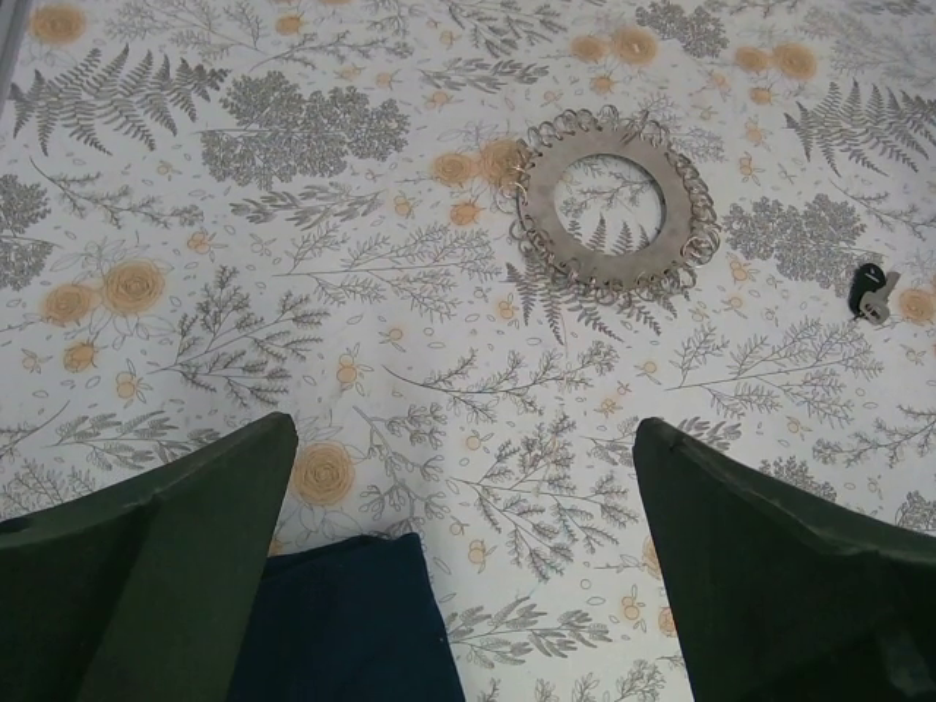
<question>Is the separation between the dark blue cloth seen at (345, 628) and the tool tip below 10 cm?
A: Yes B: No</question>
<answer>B</answer>
